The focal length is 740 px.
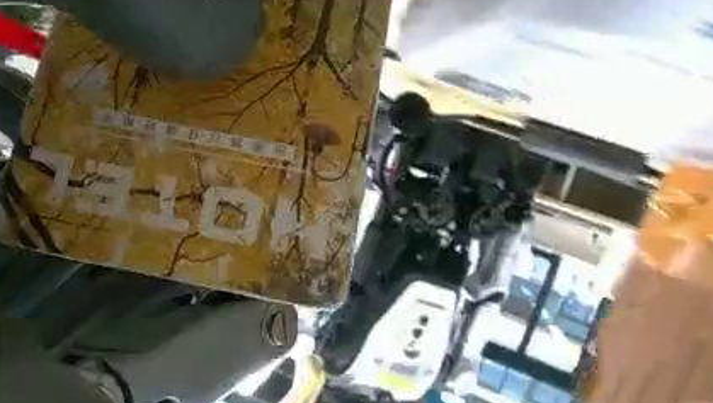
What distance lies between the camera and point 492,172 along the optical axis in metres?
2.267

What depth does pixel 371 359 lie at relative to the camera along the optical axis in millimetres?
2162

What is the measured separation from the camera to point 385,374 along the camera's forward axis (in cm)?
217.9

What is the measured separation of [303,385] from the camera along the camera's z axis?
2.276 meters

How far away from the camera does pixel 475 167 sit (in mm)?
2240

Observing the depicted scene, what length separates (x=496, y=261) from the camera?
2366 mm

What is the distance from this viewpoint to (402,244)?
2218mm
